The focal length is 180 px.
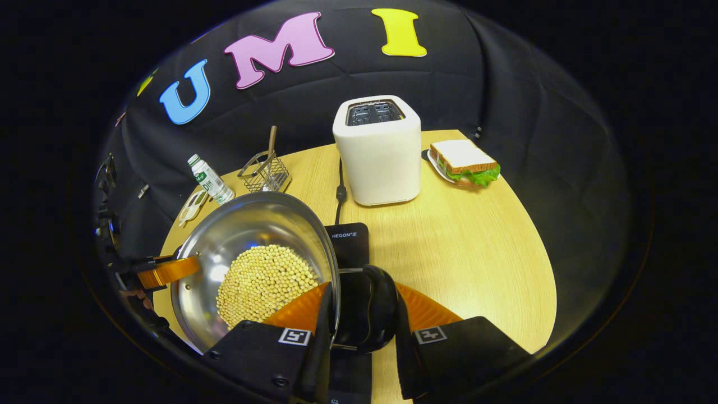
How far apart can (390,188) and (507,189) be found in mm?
252

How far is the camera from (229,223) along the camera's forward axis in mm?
217

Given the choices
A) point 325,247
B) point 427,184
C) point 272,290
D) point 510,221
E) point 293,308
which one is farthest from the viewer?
point 427,184

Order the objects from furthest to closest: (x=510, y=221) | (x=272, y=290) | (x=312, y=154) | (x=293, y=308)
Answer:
(x=312, y=154) > (x=510, y=221) > (x=272, y=290) > (x=293, y=308)

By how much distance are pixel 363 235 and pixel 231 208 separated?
19.6 centimetres

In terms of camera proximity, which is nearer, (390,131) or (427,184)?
(390,131)

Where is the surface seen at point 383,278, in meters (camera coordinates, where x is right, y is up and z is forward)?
(0.017, -0.060, 0.120)

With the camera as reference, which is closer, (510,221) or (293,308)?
(293,308)

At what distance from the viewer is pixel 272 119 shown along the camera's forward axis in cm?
56.0

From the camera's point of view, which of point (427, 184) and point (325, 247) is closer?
point (325, 247)

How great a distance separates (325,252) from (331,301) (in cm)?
5.1

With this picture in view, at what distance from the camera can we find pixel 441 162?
328mm

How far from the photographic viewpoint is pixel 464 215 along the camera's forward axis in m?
0.268

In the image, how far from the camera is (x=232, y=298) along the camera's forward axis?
0.175 m

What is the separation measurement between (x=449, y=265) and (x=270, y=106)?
29.55 inches

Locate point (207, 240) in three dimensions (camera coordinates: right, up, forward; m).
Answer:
(-0.238, -0.061, 0.201)

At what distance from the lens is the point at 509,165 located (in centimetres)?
55.4

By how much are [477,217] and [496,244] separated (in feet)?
0.211

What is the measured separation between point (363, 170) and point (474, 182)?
7.86 inches

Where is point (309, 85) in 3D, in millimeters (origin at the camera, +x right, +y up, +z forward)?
(-173, 474, 472)

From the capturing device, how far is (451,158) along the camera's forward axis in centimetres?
29.9

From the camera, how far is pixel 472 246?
22.8 cm

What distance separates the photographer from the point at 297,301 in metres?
0.102
